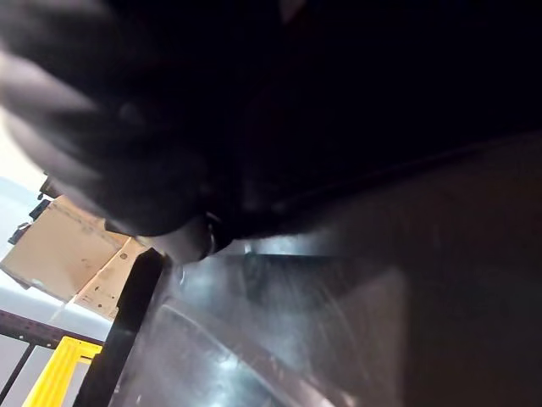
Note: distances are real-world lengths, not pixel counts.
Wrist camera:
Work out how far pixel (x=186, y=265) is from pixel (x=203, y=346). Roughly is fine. 0.04 metres
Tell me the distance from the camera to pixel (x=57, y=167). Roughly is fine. 0.06 metres
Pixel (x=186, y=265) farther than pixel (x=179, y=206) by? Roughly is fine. 0.04 metres
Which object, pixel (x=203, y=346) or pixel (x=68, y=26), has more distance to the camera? pixel (x=203, y=346)
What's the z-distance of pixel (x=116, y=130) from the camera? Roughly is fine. 0.06 metres
